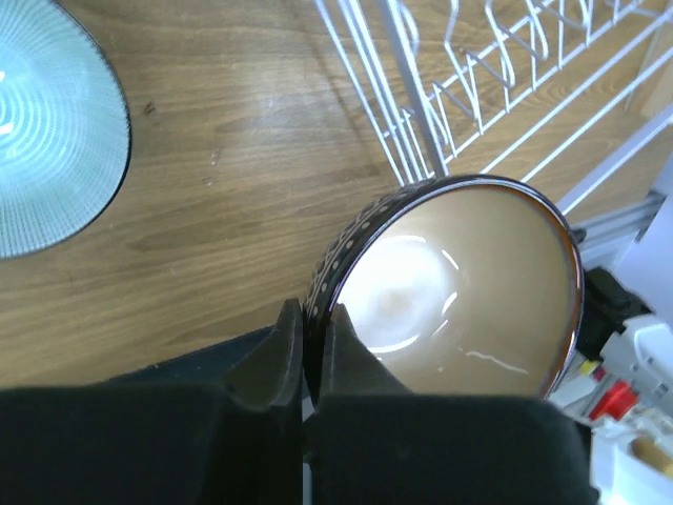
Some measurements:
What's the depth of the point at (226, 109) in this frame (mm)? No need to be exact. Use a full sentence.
In camera coordinates, the point at (226, 109) has a depth of 243 millimeters.
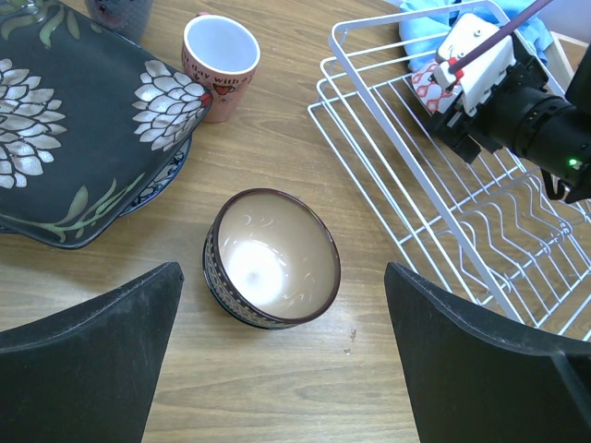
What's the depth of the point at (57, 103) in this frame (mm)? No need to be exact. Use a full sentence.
In camera coordinates, the point at (57, 103) has a depth of 288 millimeters.
